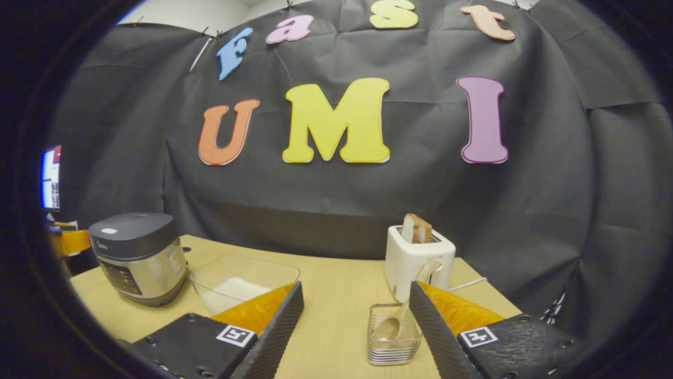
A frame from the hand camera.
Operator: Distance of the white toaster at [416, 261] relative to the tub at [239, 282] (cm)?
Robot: 44.0
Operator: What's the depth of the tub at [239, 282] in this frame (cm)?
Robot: 48.5
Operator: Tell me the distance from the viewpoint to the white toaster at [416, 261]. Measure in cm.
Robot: 37.5
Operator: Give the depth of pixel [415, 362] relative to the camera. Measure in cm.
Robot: 22.4
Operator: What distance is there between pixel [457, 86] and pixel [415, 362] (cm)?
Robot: 77.1
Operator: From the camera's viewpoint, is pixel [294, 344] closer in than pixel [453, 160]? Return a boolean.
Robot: True
